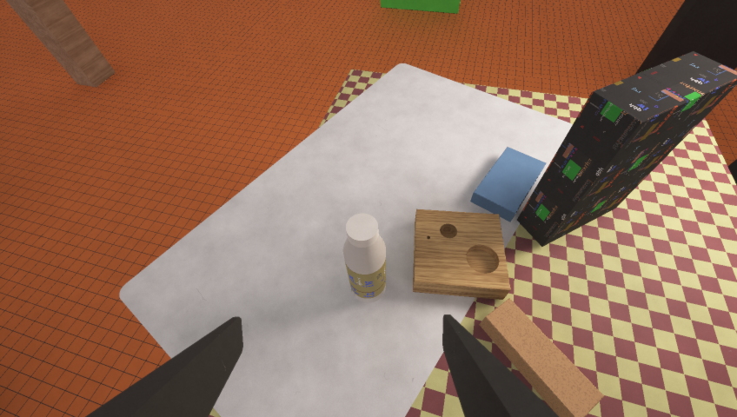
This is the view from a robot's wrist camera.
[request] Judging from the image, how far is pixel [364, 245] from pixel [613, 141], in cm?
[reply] 24.3
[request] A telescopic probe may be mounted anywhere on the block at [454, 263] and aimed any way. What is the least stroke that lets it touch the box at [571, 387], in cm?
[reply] 0.8
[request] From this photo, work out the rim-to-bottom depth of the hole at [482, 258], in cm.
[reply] 1.4
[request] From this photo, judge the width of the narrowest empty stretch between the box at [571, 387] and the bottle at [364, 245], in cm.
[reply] 11.6
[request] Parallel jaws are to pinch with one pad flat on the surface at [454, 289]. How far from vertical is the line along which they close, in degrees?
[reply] 89
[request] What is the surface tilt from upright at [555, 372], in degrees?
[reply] 90
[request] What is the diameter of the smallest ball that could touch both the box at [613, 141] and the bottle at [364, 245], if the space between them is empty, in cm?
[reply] 20.8
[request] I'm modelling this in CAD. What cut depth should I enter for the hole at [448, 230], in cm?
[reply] 1.8
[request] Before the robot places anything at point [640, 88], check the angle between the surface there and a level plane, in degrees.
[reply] 0
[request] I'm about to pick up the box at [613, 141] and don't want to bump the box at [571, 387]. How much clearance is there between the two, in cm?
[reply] 10.6
